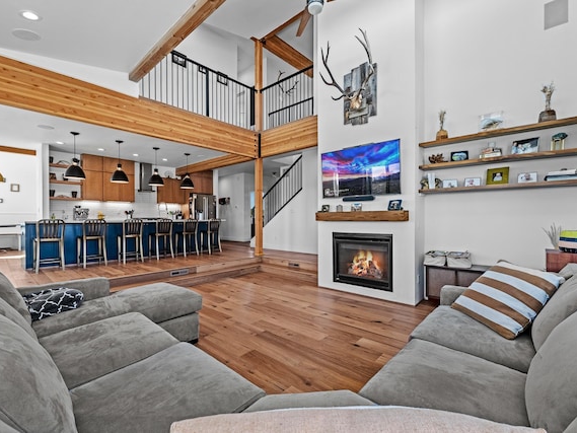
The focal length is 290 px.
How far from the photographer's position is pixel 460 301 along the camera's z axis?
2.01 m

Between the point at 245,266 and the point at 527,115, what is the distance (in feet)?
17.0

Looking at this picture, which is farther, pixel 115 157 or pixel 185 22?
pixel 115 157

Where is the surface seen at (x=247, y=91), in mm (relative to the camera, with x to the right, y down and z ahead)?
(-1151, -3597, 8270)

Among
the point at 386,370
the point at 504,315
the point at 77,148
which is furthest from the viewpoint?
the point at 77,148

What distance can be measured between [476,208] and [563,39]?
207 cm

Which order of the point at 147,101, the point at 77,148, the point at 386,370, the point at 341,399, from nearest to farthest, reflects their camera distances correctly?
the point at 341,399 → the point at 386,370 → the point at 147,101 → the point at 77,148

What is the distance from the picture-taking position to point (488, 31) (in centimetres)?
357

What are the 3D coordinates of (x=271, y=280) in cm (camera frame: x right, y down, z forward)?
(-31, 119, 533)

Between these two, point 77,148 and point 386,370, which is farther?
point 77,148

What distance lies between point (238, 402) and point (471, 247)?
3.73 m

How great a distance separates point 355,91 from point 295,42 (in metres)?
4.35

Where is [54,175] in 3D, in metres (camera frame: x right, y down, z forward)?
(-5.98, -1.04, 7.54)

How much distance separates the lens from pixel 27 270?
543 cm

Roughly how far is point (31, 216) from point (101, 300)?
9.16 m

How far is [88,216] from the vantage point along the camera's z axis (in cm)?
824

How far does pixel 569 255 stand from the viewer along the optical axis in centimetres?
236

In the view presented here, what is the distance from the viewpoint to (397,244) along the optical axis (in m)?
3.92

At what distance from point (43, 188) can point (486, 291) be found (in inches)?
339

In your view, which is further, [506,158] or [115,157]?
[115,157]

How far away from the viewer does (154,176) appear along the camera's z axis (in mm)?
7389

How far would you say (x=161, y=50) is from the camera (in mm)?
3732

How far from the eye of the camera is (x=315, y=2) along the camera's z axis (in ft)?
11.1
